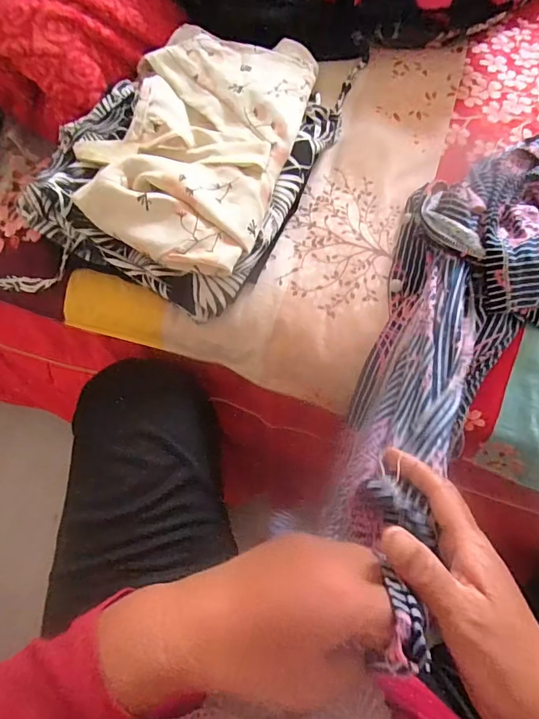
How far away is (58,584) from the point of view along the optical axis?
15.43 inches

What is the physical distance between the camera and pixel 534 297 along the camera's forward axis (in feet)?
1.291

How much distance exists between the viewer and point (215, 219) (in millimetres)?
410

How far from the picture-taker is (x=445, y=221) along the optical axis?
41.5 centimetres

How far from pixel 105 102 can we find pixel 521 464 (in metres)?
0.554

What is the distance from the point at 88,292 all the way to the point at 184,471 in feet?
0.700

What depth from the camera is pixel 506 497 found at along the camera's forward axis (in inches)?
18.02

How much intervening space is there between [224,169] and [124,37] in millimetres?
193

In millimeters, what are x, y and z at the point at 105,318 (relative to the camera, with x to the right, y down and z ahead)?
(-172, -43, 472)

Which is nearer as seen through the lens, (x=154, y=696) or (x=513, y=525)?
(x=154, y=696)

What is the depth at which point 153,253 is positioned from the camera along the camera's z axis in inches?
15.69

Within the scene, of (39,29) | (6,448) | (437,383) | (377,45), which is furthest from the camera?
(6,448)

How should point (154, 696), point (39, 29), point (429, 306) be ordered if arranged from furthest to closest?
point (39, 29) → point (429, 306) → point (154, 696)

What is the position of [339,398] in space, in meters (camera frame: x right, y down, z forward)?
(0.069, 0.038, 0.444)

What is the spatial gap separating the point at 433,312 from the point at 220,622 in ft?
0.937

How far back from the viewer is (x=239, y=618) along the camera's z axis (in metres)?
0.221

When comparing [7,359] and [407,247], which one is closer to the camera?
[407,247]

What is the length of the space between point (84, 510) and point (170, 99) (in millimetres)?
420

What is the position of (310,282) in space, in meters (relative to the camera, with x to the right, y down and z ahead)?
(0.040, -0.076, 0.445)

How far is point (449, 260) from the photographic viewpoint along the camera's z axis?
0.408 metres

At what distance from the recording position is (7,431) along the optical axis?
3.241 feet

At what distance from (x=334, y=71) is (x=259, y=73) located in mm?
135

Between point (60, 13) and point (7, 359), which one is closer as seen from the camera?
point (60, 13)
